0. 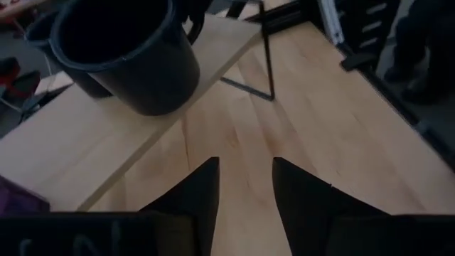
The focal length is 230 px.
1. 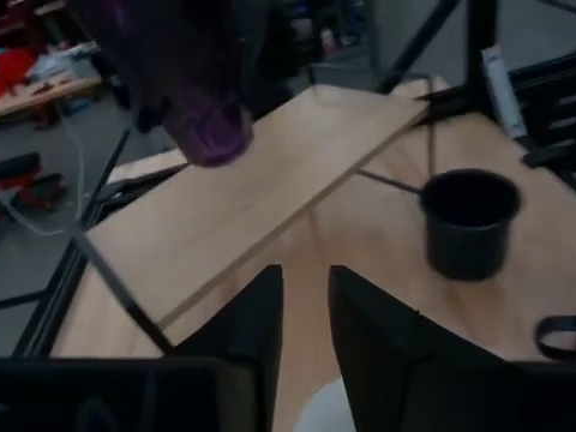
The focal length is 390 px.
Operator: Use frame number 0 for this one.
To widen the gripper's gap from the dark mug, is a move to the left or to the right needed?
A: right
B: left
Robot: A: right
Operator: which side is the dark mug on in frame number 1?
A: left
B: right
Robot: B: right
